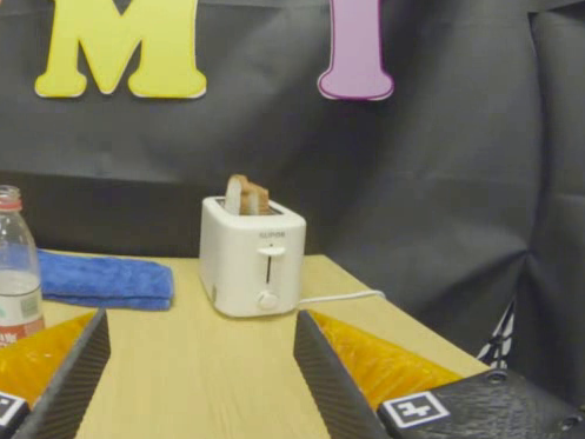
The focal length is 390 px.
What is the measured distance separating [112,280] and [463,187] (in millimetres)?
685

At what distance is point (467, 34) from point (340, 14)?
28.4 centimetres

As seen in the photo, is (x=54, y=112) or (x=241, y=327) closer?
(x=241, y=327)

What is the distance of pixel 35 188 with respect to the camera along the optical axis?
634 millimetres

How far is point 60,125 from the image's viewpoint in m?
0.618

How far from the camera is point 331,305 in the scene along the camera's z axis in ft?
1.988

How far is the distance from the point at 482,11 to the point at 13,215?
2.935ft

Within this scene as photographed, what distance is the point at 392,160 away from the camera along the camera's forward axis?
2.384 ft

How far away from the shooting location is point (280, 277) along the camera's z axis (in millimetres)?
529

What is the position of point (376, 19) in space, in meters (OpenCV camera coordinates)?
(0.181, -0.414, 0.614)

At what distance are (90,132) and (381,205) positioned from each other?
0.606 m

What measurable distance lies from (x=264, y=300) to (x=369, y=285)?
1.122 feet

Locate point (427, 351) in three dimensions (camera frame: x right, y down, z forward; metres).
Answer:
(0.188, 0.205, 0.457)

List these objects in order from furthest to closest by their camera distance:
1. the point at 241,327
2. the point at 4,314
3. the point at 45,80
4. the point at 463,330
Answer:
the point at 463,330 > the point at 45,80 > the point at 241,327 > the point at 4,314

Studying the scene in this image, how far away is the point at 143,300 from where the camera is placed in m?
0.521

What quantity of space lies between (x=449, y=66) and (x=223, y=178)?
1.714ft

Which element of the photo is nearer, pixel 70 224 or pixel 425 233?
pixel 70 224

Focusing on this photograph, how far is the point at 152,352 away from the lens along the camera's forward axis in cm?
42.0

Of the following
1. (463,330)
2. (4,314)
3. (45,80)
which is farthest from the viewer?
(463,330)

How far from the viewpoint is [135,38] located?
604 mm

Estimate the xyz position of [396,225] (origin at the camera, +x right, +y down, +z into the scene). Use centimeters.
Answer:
(21.6, 2.0, 76.7)

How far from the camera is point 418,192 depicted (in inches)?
29.34
